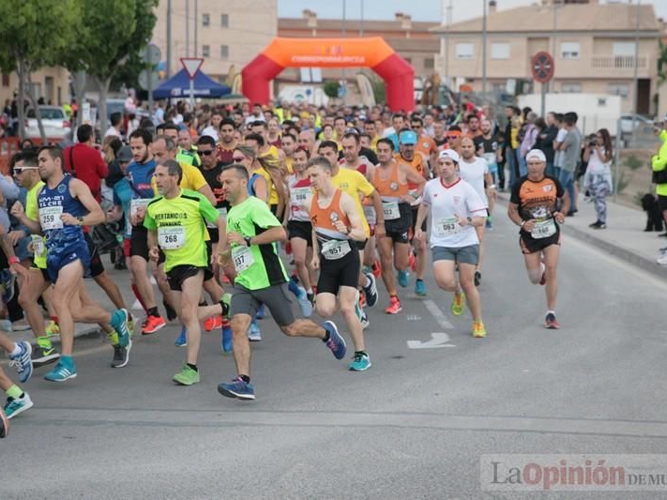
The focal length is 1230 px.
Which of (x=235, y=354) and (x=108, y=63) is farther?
(x=108, y=63)

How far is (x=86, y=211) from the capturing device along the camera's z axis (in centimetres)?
992

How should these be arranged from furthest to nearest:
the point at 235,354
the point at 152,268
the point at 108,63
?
the point at 108,63 > the point at 152,268 > the point at 235,354

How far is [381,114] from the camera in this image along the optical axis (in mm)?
29713

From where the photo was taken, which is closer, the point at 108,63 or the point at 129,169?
the point at 129,169

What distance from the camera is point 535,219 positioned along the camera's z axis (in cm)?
1201

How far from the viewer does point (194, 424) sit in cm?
805

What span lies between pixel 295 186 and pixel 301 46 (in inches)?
1053

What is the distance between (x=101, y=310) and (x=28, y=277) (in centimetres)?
68

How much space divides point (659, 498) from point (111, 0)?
31.6 meters

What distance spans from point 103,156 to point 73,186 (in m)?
7.79

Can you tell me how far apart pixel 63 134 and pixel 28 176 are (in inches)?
1417

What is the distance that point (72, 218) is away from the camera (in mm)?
9635

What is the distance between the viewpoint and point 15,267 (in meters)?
9.43

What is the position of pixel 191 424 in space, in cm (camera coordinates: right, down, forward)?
(-93, 114, 805)

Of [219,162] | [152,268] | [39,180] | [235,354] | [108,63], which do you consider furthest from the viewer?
[108,63]

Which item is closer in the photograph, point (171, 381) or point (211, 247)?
point (171, 381)

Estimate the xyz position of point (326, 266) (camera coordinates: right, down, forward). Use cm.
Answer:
(-5, 14, 1025)

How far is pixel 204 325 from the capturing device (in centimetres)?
1170

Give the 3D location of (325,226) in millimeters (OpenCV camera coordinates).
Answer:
(-63, -197, 10336)

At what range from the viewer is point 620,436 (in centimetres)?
765

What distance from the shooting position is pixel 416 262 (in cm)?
1446

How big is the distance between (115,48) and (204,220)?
2856 centimetres
